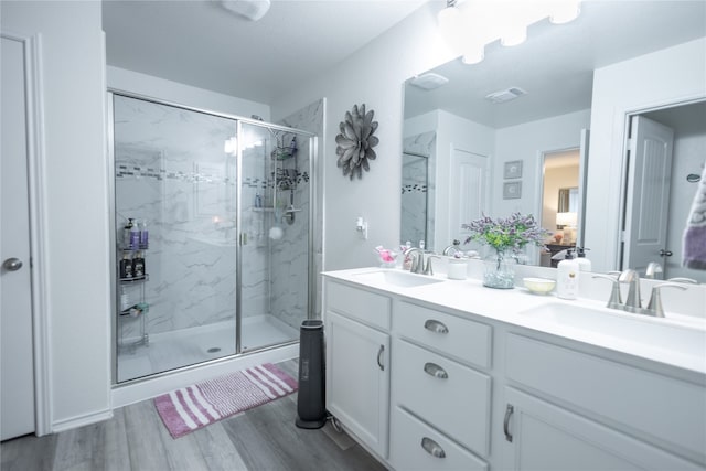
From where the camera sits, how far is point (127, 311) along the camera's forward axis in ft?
9.21

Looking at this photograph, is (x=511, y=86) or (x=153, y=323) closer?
(x=511, y=86)

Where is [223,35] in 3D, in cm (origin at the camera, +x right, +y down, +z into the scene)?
(-90, -138, 229)

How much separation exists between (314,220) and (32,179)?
5.93ft

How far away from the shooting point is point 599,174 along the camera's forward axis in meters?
1.31

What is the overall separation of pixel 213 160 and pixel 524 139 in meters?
2.76

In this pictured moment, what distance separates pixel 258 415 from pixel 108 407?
84 cm

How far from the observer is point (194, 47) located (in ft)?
8.07

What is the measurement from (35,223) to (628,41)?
2721mm

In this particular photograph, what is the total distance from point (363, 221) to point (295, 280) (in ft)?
3.84

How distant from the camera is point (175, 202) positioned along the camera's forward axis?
309 cm

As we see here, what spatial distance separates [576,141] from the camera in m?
1.36

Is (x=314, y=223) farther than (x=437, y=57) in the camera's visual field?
Yes

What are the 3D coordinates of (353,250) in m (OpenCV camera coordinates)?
(0.00, 0.12, 2.57)

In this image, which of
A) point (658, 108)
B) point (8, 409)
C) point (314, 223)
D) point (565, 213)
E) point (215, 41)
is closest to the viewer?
point (658, 108)

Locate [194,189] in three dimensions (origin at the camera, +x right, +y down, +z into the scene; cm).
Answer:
(-151, -44, 316)

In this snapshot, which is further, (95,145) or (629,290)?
(95,145)

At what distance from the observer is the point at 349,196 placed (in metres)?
2.59

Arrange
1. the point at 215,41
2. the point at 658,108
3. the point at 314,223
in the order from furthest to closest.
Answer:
the point at 314,223
the point at 215,41
the point at 658,108

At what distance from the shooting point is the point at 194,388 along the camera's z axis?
2262 mm

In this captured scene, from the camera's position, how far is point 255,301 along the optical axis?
3.46 m

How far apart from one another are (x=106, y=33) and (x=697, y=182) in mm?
3311

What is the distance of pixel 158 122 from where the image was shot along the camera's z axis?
117 inches
